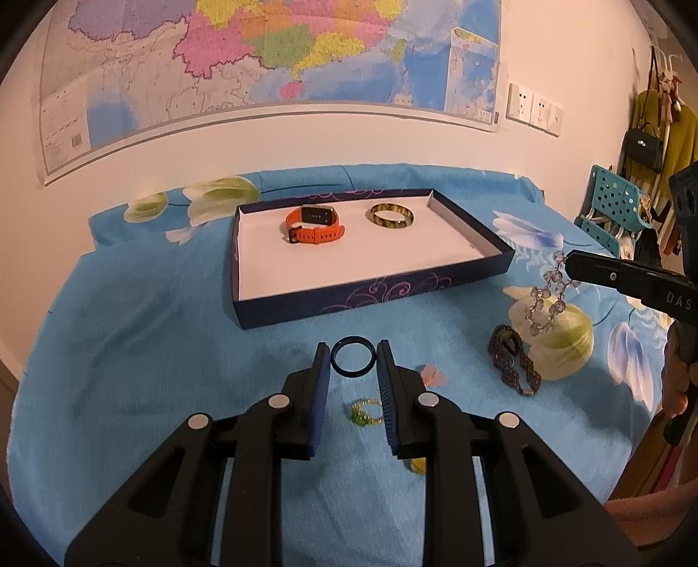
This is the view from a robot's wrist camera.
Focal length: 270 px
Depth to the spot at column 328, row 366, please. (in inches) About 4.5 in.
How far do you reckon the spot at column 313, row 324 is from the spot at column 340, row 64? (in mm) About 381 mm.
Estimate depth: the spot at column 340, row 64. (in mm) About 314 mm.
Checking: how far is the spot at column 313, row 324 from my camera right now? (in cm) About 21.6 cm.
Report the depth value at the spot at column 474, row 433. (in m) About 0.065 m.
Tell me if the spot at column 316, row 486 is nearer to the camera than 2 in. No.
